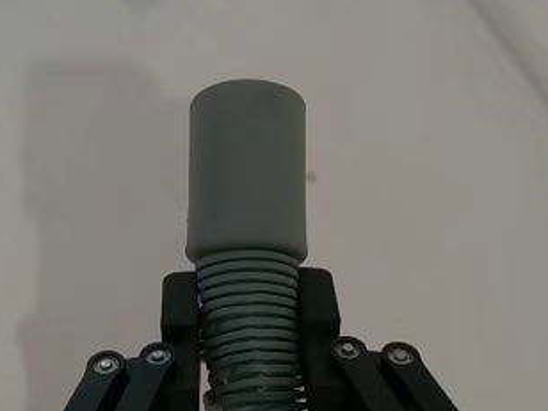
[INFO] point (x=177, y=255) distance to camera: 22.7 centimeters.
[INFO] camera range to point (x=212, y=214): 15.3 centimeters.
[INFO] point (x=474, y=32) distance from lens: 30.7 centimeters.
